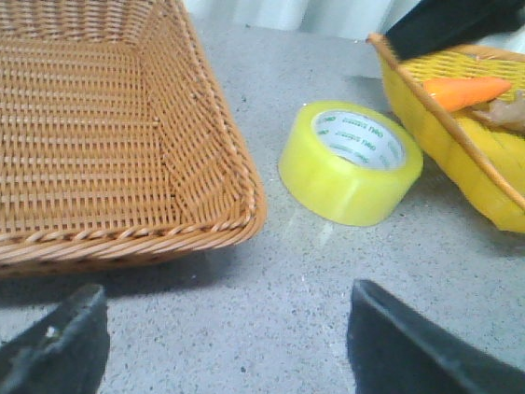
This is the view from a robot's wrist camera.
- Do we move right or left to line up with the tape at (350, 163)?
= right
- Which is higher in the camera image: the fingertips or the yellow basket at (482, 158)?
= the yellow basket at (482, 158)
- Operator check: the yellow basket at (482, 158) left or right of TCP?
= right
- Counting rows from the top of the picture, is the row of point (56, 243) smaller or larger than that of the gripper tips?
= smaller
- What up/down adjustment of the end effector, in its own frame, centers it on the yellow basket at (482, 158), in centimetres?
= down by 2.3
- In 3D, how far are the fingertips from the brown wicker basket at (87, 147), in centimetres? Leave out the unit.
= 26.6
